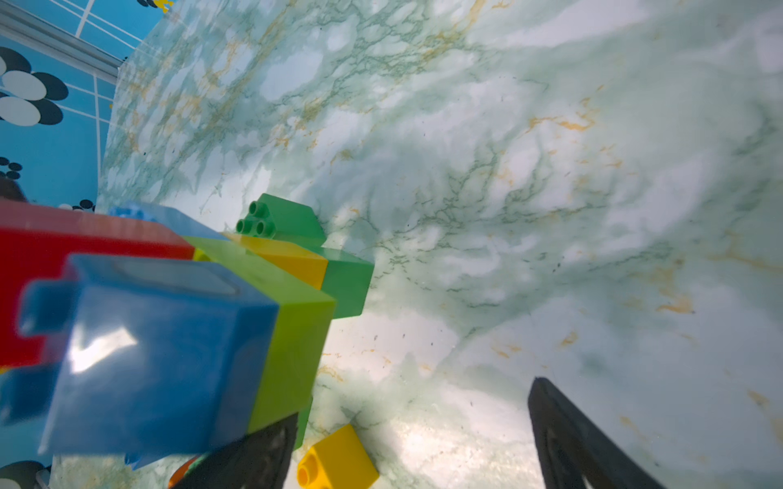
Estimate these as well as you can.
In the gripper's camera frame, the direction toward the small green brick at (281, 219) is up.
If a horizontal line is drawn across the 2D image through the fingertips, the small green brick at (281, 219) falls above it.
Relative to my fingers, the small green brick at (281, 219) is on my left.
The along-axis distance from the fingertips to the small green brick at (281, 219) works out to 9.4 centimeters.
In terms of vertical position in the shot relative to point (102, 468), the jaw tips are further up.
